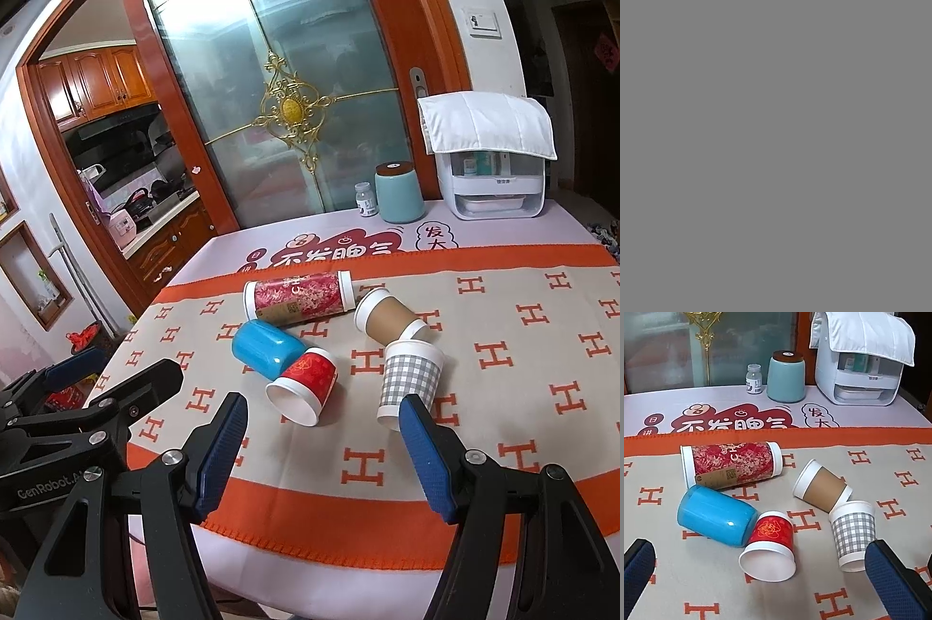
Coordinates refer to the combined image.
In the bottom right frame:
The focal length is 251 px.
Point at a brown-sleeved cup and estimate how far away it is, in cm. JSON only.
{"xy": [822, 485], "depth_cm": 38.7}
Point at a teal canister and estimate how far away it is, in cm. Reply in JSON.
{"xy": [786, 377], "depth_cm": 66.3}
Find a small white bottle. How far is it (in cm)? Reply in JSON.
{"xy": [755, 380], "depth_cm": 73.1}
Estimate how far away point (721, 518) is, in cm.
34.1
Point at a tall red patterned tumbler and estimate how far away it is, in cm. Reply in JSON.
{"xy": [732, 465], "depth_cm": 41.1}
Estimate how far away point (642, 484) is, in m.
0.457
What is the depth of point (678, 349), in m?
0.750
